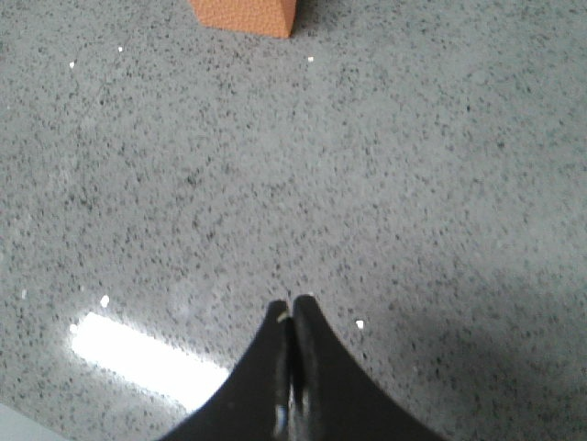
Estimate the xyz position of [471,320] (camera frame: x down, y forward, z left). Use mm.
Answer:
(52, 215, -86)

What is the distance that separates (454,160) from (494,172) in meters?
0.021

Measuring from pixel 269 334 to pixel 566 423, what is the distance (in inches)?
6.86

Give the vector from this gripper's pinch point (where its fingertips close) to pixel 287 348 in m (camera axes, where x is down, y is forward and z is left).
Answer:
(-0.005, -0.027, 0.004)

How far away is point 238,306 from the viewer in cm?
23.2

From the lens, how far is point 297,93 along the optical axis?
0.877ft

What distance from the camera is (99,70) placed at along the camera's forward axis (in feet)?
0.956

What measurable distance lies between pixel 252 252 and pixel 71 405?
0.117 meters

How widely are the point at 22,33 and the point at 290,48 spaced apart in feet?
0.612

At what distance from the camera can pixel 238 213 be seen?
24.8 centimetres

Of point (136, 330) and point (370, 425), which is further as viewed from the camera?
point (136, 330)

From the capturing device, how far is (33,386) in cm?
23.4

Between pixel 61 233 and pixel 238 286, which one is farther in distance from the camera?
pixel 61 233

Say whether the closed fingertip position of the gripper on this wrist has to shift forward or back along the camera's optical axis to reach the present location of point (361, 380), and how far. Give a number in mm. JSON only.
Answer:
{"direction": "back", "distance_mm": 40}

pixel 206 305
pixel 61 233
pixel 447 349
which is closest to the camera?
pixel 447 349

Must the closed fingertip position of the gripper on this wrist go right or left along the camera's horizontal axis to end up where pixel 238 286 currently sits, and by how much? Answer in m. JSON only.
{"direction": "left", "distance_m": 0.030}

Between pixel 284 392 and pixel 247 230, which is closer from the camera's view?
pixel 284 392

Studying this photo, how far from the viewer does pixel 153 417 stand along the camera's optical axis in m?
0.221

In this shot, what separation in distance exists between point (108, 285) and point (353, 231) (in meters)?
0.135

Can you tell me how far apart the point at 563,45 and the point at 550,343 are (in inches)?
6.38

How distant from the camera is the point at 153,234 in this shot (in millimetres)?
251

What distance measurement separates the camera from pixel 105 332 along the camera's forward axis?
0.237m

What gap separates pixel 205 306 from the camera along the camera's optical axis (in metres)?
0.234

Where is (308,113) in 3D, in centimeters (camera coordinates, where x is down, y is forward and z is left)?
(-5.6, 26.2, -1.0)

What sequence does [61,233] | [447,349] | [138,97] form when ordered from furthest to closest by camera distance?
1. [138,97]
2. [61,233]
3. [447,349]

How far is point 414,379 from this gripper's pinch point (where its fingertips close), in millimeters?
118

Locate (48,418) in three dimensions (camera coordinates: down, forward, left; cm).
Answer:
(10.4, 22.7, 12.1)
